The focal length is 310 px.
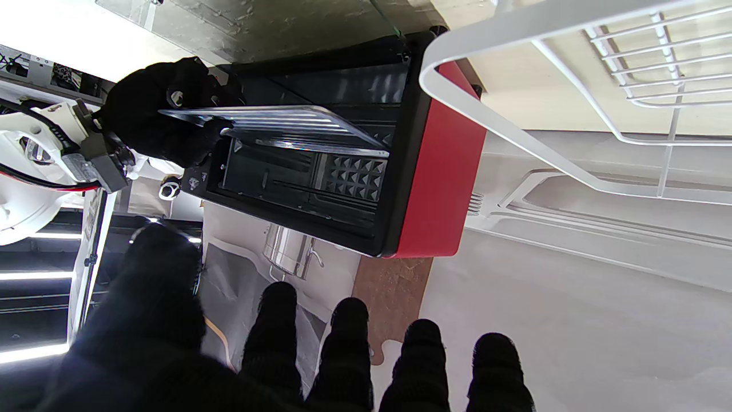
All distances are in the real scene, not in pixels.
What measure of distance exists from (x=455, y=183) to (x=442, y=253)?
0.237ft

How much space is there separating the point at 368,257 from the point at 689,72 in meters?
0.487

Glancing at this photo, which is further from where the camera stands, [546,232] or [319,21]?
[546,232]

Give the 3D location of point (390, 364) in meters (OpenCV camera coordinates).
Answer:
(0.075, 0.284, 0.582)

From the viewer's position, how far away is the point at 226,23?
33.3cm

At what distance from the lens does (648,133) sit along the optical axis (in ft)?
1.165

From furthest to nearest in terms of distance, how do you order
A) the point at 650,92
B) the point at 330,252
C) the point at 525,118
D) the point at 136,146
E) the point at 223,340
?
the point at 223,340 > the point at 330,252 > the point at 525,118 > the point at 136,146 > the point at 650,92

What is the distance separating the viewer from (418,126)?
229 millimetres

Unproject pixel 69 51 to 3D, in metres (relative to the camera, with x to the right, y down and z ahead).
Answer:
(-0.490, -0.280, 0.534)

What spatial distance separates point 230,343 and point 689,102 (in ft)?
3.628

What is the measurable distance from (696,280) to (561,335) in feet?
0.524

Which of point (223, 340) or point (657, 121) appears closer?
point (657, 121)

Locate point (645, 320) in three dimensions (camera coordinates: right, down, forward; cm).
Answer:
(36.0, 13.1, 37.5)

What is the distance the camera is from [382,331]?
0.592m

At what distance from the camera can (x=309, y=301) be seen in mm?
725

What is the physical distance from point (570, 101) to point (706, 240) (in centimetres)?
22.9

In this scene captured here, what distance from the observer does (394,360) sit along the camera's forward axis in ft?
1.891

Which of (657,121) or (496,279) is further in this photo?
(496,279)

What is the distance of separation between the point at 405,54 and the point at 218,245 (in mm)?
986

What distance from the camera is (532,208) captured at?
448 mm

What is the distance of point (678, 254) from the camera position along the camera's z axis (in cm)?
36.3

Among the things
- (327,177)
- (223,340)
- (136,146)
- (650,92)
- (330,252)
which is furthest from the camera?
(223,340)

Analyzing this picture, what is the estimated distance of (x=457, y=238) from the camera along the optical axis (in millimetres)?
345
